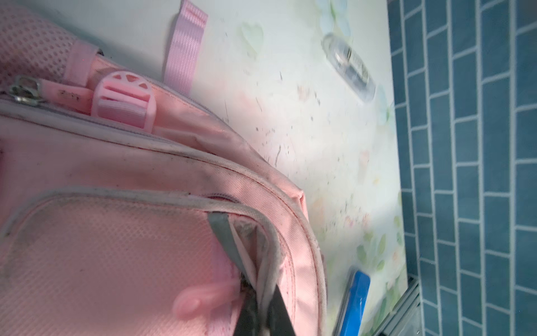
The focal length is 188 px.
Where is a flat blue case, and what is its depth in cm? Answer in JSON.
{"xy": [356, 300], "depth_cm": 35.4}
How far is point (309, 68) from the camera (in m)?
0.302
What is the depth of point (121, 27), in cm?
17.2
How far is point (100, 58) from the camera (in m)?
0.137
